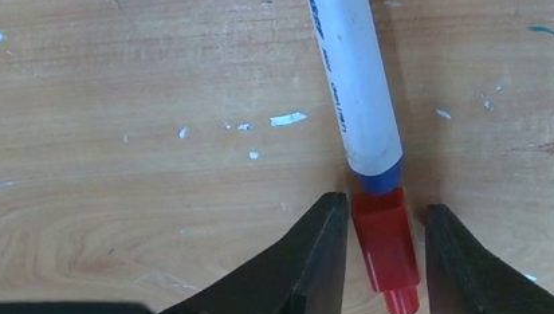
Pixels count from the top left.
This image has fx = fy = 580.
**Question:** Depth estimate for the point at x=382, y=22, please. [centimeters]
**Answer:** 13.0

**Question:** please estimate depth for the point at x=444, y=179
[centimeters]
**Answer:** 14.3

**Question:** Where along the depth axis is the point at x=533, y=122, counting from the camera (centimeters)?
**Answer:** 13.2

**Question:** The point at x=121, y=97 from the point at x=454, y=232, distance (centimeters)?
**Answer:** 8.6

**Question:** Looking at this photo, is the point at x=525, y=262 or the point at x=454, y=232 farther from where the picture was taken?
**Answer:** point at x=525, y=262

**Question:** Estimate the distance from the camera to the point at x=121, y=97. [centimeters]
**Answer:** 14.9

**Question:** At what distance from the camera does the point at x=527, y=161 appear (centimeters)?
**Answer:** 13.7

